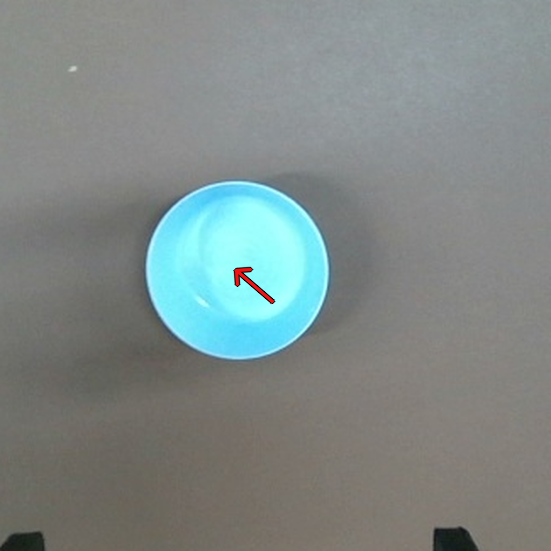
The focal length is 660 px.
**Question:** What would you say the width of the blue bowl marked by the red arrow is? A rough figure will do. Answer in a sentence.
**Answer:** Edge to edge, the blue bowl marked by the red arrow spans 124 millimetres.

